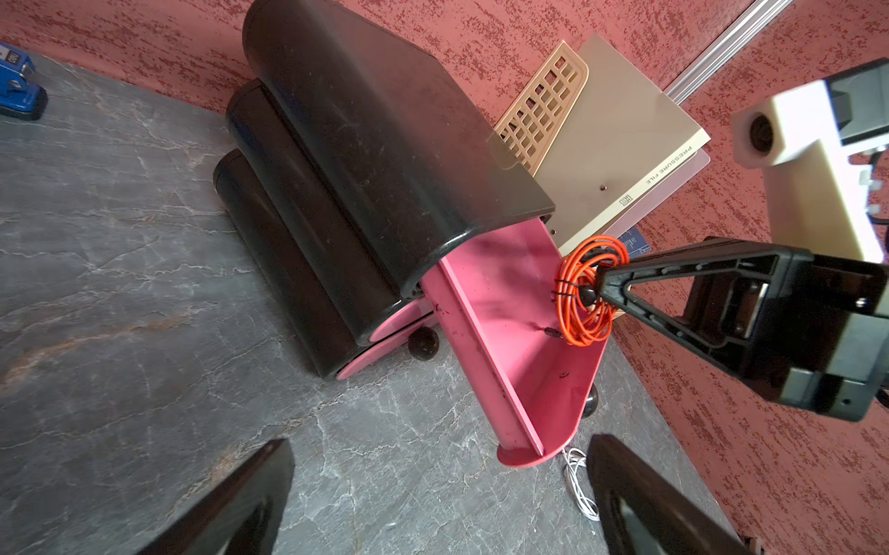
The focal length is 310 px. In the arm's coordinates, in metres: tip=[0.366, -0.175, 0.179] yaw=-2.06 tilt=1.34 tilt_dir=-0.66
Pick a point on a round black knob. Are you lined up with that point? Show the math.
Round black knob: pixel (424, 338)
Spot straight below the gripper: (280, 539)
Offset right in the image ≈ 0.070 m
Offset up in the image ≈ 0.141 m
Image right, in the arm's axes = (cos(yaw), sin(yaw)) = (cos(-2.06), sin(-2.06)) = (-0.470, -0.883)
Image up, in the arm's axes = (-sin(yaw), cos(yaw)) = (0.883, -0.470)
Move = offset right × image right + offset up × image up = 0.070 × (-0.470, -0.883) + 0.141 × (0.883, -0.470) = (0.092, -0.128) m
New position = tip + move = (0.366, -0.175) + (0.092, -0.128) = (0.458, -0.303) m
Distance to move = √(0.092² + (-0.128)²) = 0.158 m
Lined up (within 0.02 m)? 0.158 ≥ 0.02, so no
